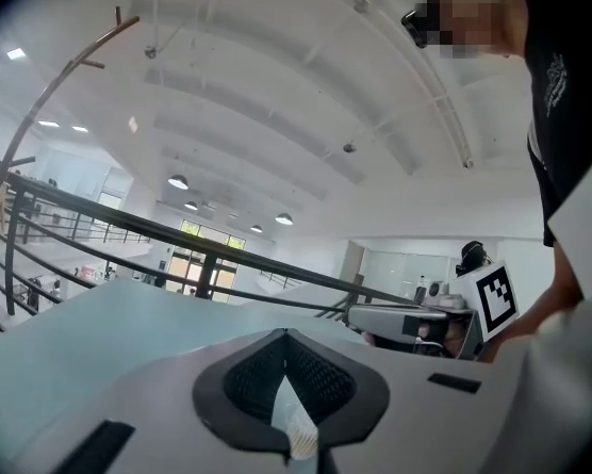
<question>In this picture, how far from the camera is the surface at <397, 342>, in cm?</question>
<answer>13.8cm</answer>
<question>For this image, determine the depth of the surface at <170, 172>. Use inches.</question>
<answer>173.2in</answer>
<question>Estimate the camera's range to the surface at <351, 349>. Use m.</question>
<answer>0.070m</answer>
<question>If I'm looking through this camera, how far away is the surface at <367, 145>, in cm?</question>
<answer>309.6cm</answer>
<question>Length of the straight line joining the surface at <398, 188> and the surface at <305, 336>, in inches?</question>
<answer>167.8in</answer>
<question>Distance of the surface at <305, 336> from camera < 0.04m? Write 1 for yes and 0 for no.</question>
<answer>0</answer>
